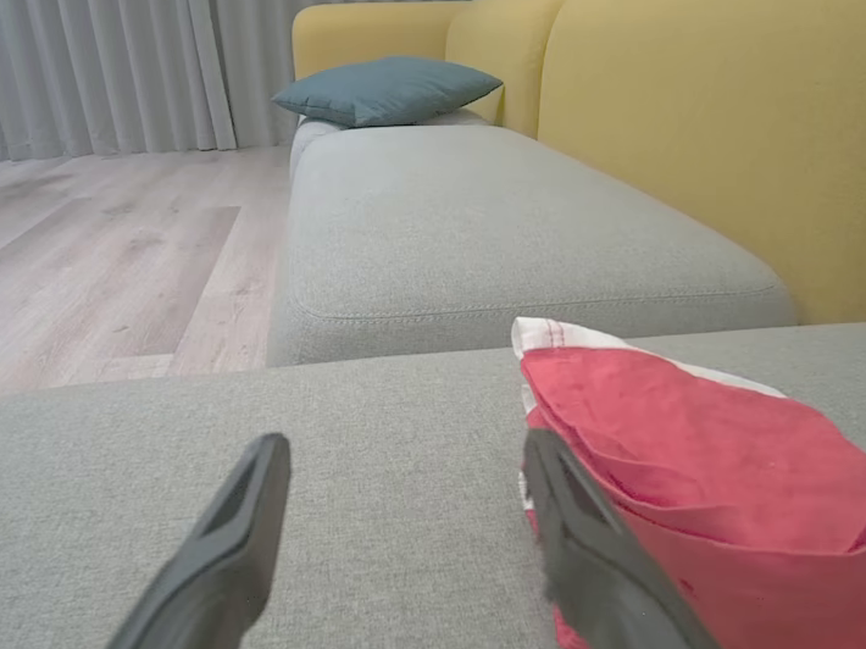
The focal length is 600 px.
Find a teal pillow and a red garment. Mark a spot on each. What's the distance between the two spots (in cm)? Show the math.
Teal pillow: at (379, 93), depth ≈ 150.7 cm
Red garment: at (856, 617), depth ≈ 15.1 cm
Gap in the image plane ≈ 85.3 cm
Depth gap = 150.7 - 15.1 = 135.6 cm
Total distance = √(gap in the image plane² + depth gap²) = √(85.3² + 135.6²) = 160.2 cm
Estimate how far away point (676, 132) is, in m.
0.886
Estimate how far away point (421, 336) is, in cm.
56.8
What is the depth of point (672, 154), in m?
0.893
